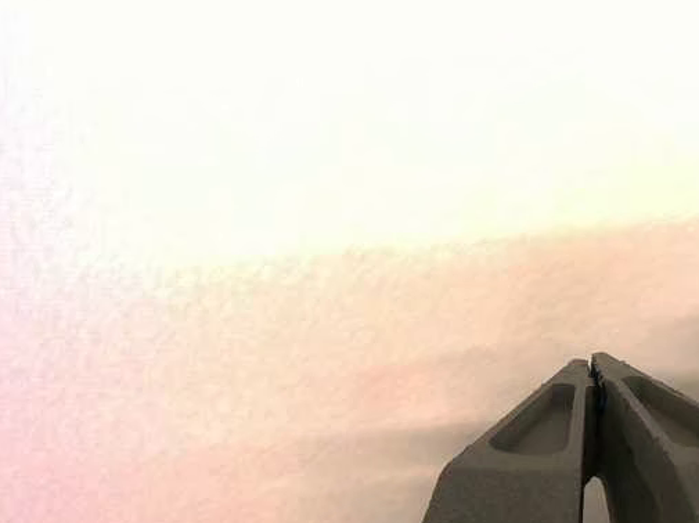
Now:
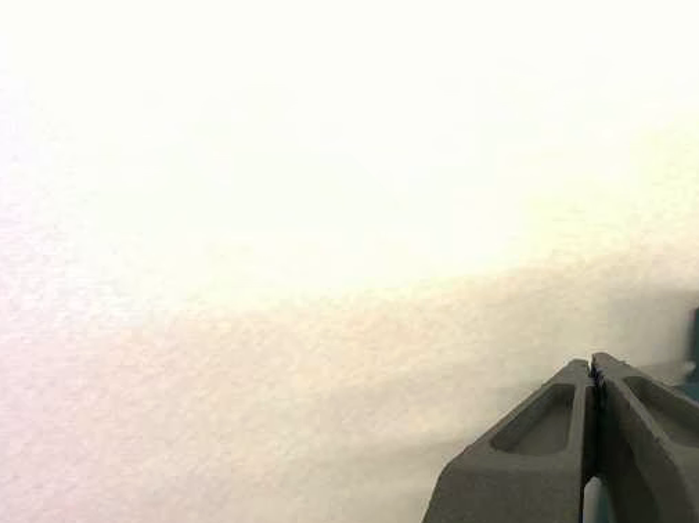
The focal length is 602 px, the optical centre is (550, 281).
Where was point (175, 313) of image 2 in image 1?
[314, 317]
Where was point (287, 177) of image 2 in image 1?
[438, 172]
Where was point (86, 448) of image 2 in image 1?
[219, 460]
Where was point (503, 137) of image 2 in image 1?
[680, 139]
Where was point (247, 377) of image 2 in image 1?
[390, 394]
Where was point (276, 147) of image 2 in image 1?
[427, 137]
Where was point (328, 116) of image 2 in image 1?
[485, 105]
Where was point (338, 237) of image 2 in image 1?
[493, 243]
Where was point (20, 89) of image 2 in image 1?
[157, 60]
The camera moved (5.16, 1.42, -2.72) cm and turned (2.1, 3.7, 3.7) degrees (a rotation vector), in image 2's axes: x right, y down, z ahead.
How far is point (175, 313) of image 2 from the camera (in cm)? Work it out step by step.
Match in image 1: (314, 317)
Lens distortion: small
Without the rotation = (314, 317) rotated by (-2.1, -3.7, -3.7) degrees = (271, 357)
Shift in x = 271 - 175 = 96 px
Pixels from centre = 271 - 550 = -279 px
Depth = (focal length × move right - pixels from centre × move ahead) / shift = (602 × 5.16 - (-279) × (-2.72)) / 96 = (3106.32 - 758.88) / 96 = 2347.44 / 96 = 24.5 cm
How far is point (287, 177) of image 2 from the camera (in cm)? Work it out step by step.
Match in image 1: (438, 172)
Lens distortion: small
Without the rotation = (438, 172) rotated by (-2.1, -3.7, -3.7) degrees = (392, 202)
Shift in x = 392 - 287 = 105 px
Pixels from centre = 392 - 550 = -158 px
Depth = (focal length × move right - pixels from centre × move ahead) / shift = (602 × 5.16 - (-158) × (-2.72)) / 105 = (3106.32 - 429.76) / 105 = 2676.56 / 105 = 25.5 cm
